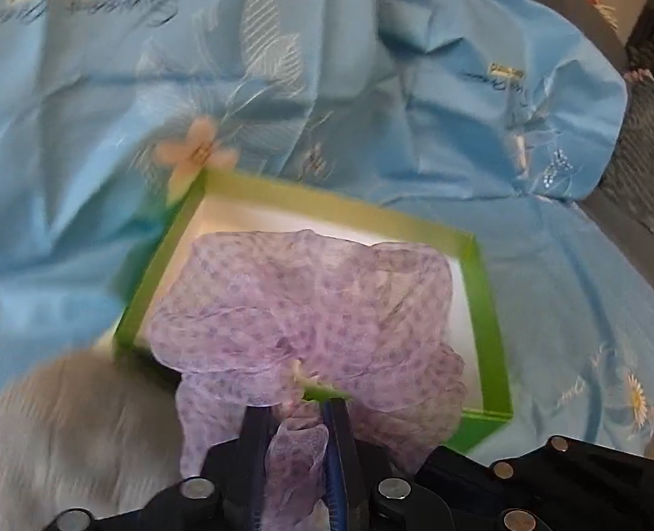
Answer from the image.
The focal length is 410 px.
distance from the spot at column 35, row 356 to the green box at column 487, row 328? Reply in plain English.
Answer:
Just about 0.373 meters.
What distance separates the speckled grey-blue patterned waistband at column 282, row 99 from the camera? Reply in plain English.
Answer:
I'd need a view that shows the speckled grey-blue patterned waistband, and this one doesn't.
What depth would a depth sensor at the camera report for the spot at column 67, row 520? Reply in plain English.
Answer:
Estimated at 0.061 meters.
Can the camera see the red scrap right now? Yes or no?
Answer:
No.
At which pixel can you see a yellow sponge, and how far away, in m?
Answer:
I can't see the yellow sponge here.
